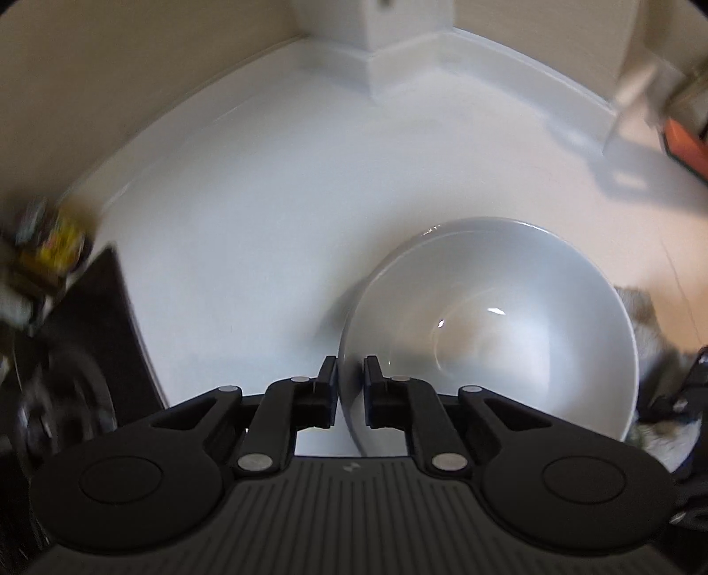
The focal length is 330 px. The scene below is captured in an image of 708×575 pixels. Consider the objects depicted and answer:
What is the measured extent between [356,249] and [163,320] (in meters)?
0.238

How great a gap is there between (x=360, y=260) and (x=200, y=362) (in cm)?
20.2

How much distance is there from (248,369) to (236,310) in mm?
67

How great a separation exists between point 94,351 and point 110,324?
0.045m

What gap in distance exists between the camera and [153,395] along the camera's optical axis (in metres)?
0.303

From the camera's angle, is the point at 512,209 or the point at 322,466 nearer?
the point at 322,466

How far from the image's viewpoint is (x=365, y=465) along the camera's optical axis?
62 millimetres

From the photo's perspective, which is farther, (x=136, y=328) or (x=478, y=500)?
(x=136, y=328)

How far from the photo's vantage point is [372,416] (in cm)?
10.2

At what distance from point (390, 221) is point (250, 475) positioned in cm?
33.8

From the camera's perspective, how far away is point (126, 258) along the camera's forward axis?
389 millimetres

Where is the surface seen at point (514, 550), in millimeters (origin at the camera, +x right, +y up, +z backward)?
(26, -41, -36)

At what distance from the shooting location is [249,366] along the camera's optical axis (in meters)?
0.312

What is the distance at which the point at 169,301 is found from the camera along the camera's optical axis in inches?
13.89

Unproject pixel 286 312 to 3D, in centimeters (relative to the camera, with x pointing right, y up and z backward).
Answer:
(-6.6, -1.9, -33.2)

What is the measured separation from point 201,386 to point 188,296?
11.0 centimetres

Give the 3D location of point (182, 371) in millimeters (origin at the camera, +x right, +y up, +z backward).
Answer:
(-180, -83, -315)

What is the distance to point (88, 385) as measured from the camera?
0.303m

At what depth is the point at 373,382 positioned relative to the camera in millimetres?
109

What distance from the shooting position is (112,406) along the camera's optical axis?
0.297m
